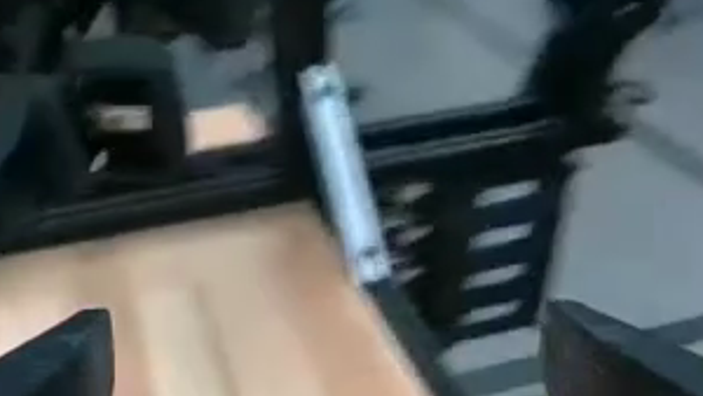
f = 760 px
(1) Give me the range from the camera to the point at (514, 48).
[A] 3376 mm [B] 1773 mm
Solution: [A]
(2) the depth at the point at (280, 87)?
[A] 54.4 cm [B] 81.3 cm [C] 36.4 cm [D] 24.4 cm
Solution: [A]
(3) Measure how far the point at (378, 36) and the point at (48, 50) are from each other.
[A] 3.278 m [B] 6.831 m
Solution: [A]
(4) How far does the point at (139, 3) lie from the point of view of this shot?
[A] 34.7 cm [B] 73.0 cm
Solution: [A]
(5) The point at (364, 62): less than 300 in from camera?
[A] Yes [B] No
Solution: [A]
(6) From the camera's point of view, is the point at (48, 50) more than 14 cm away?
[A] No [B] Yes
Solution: [B]
